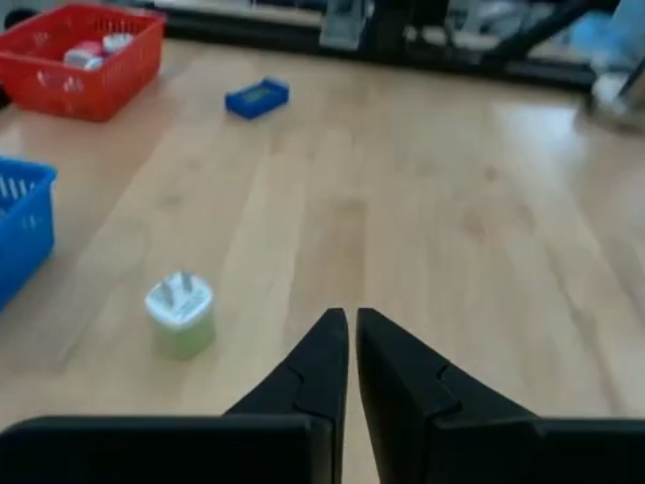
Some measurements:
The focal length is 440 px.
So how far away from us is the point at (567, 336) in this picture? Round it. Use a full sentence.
Measured from the camera, the point at (567, 336) is 0.28 m away.

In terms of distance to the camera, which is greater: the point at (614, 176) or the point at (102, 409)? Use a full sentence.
Between the point at (102, 409) and the point at (614, 176), the one that lies farther from the camera is the point at (614, 176).

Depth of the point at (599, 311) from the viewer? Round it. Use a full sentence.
The image puts the point at (599, 311) at a depth of 0.30 m.

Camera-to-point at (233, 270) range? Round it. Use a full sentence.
Measured from the camera, the point at (233, 270) is 0.29 m away.

